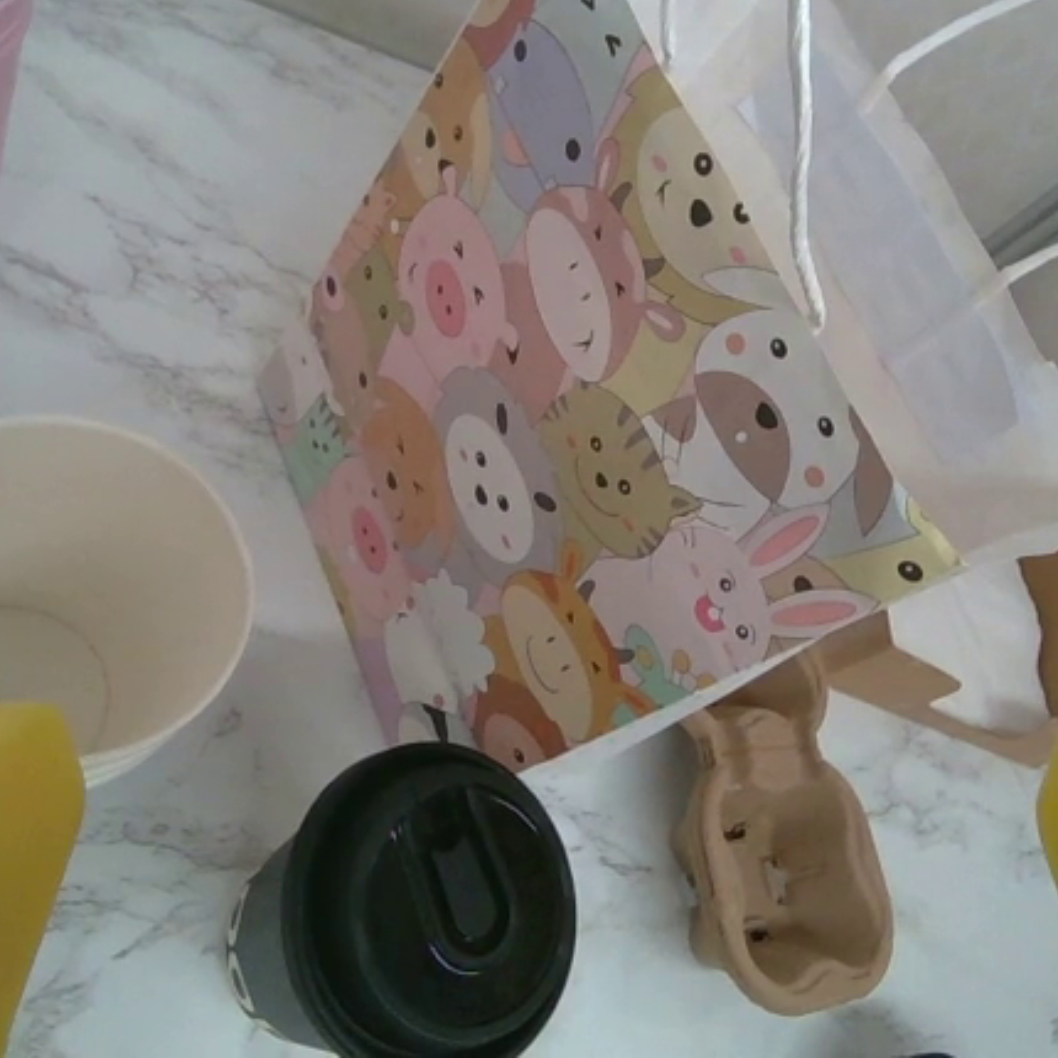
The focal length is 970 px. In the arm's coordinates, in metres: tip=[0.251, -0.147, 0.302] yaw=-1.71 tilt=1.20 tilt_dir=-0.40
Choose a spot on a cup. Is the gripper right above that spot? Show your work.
Cup: at (45, 559)
Spot straight below the gripper: (41, 1001)
Gap right in the image ≈ -0.042 m
Gap up in the image ≈ 0.108 m
Image right, in the arm's axes = (cos(yaw), sin(yaw)) = (cos(-1.71), sin(-1.71)) = (-0.139, -0.990)
Image up, in the arm's axes = (-sin(yaw), cos(yaw)) = (0.990, -0.139)
Move = gap right × image right + gap up × image up = -0.042 × (-0.139, -0.990) + 0.108 × (0.990, -0.139) = (0.113, 0.027) m
Goal = tip + move = (0.251, -0.147) + (0.113, 0.027) = (0.364, -0.120) m
Length of the move = √(0.113² + 0.027²) = 0.116 m
Lined up (within 0.02 m)? 0.116 ≥ 0.02, so no
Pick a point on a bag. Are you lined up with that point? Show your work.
Bag: at (596, 485)
Spot straight below the gripper: (41, 1001)
Gap right in the image ≈ 0.085 m
Gap up in the image ≈ 0.125 m
Image right, in the arm's axes = (cos(yaw), sin(yaw)) = (cos(-1.71), sin(-1.71)) = (-0.139, -0.990)
Image up, in the arm's axes = (-sin(yaw), cos(yaw)) = (0.990, -0.139)
Move = gap right × image right + gap up × image up = 0.085 × (-0.139, -0.990) + 0.125 × (0.990, -0.139) = (0.112, -0.102) m
Goal = tip + move = (0.251, -0.147) + (0.112, -0.102) = (0.363, -0.249) m
Length of the move = √(0.112² + (-0.102)²) = 0.151 m
Lined up (within 0.02 m)? 0.151 ≥ 0.02, so no
